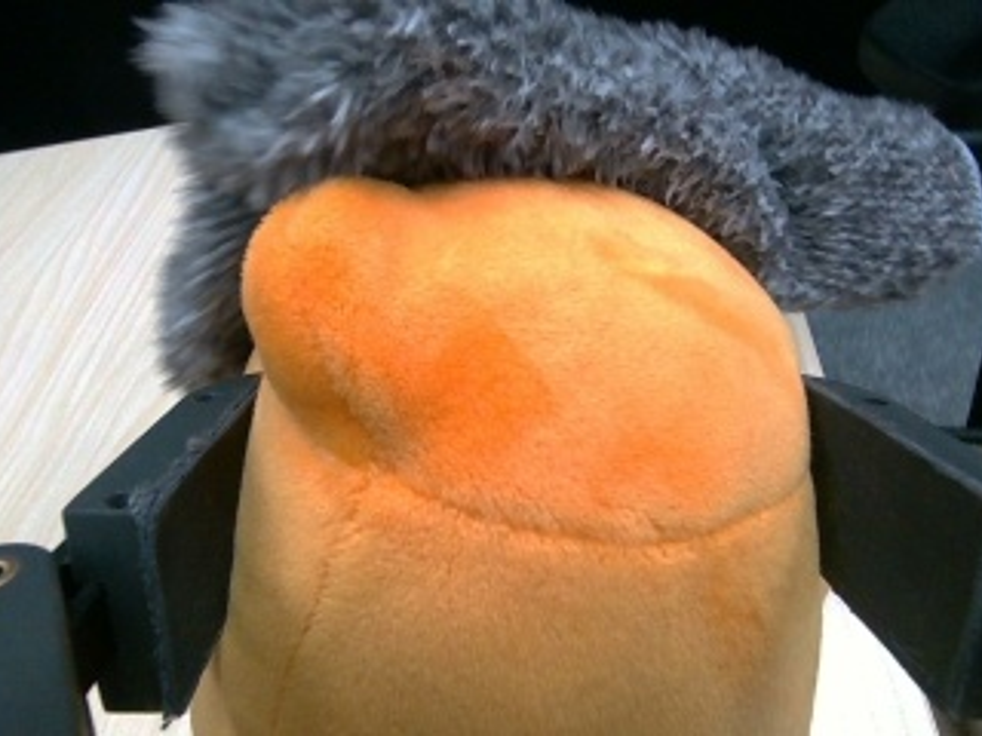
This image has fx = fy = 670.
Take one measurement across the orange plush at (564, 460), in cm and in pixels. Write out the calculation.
Physical size ≈ 6.4 cm
Edges: (251, 455), (809, 464)
Size in pixels = √((809 - 251)² + (464 - 455)²) = 558 px
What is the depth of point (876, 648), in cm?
15.8
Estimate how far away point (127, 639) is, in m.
0.063
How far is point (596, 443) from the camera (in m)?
0.066
